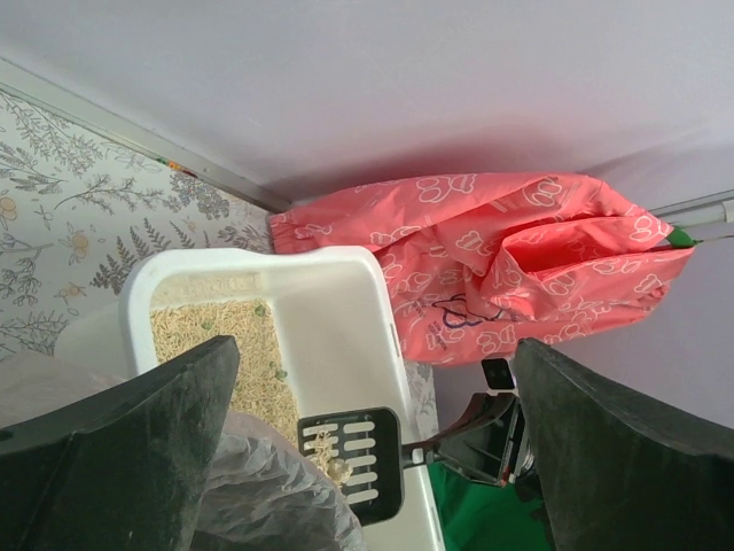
Pixel (694, 29) and pixel (653, 509) differ in depth, and the closer of them is pixel (653, 509).
Looking at pixel (715, 101) and pixel (171, 443), what sits nearer the lens is pixel (171, 443).
In the real scene, pixel (171, 443) and pixel (145, 158) are separated by 18 in, point to point.
When pixel (145, 158) and pixel (125, 421) are compared by distance to the camera, the closer is pixel (125, 421).
By my estimate, pixel (517, 481) is 22 in from the camera.
The estimated distance from pixel (694, 29) to pixel (125, 421) is 21 in.
